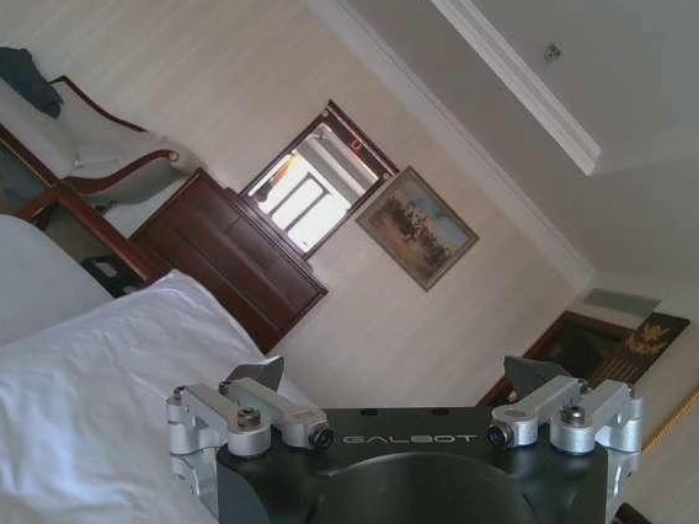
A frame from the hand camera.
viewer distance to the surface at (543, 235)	3.87 metres.
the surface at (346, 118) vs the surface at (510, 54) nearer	The surface at (510, 54).
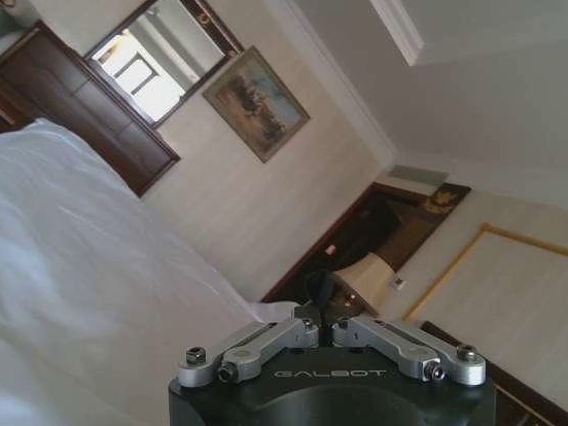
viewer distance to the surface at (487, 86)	2.53 metres.
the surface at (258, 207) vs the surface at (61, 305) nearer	The surface at (61, 305).
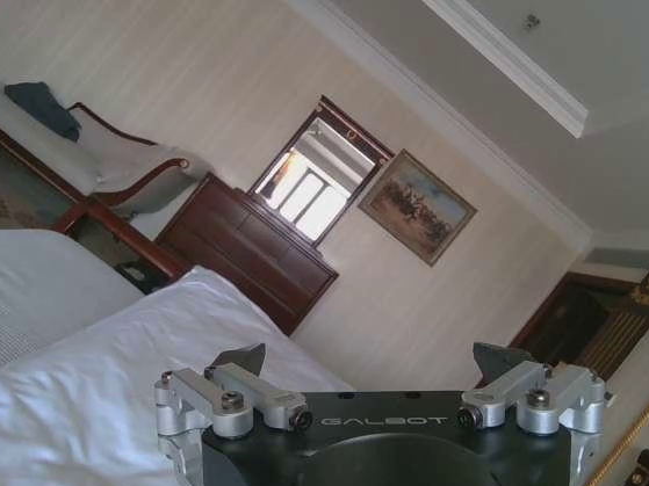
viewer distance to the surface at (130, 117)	3.60 metres.
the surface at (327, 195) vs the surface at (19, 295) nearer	The surface at (19, 295).
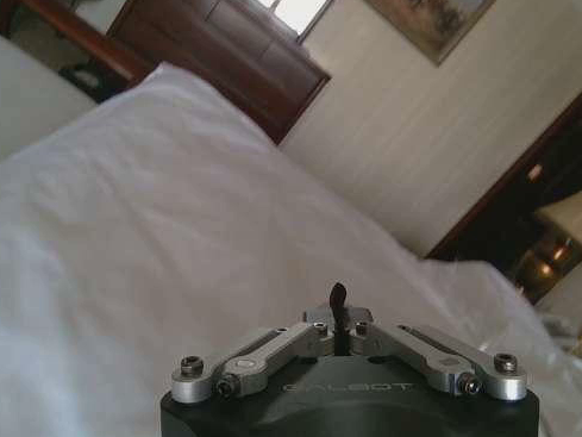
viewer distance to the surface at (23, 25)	2.71 metres.
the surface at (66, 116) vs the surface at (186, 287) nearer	The surface at (186, 287).
